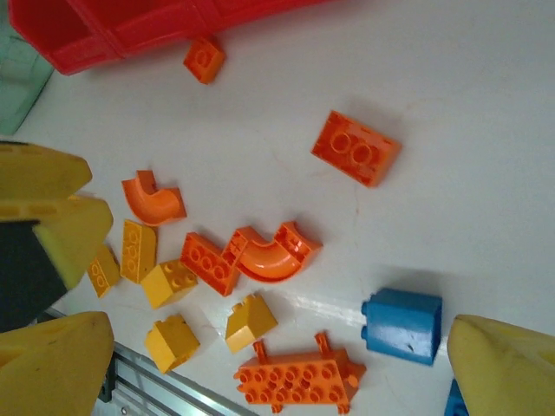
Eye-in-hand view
If the gripper moved a little to the left in this view, would it get closer to the curved orange arch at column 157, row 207?

yes

If this photo were rotated 90 degrees counterclockwise, would the curved orange arch end up nearer the top or bottom?

bottom

If pixel rows were numbered from the bottom of the photo upward, which of the small orange brick at column 205, row 58 or the curved orange arch would sit on a lower-numbered row?

the curved orange arch

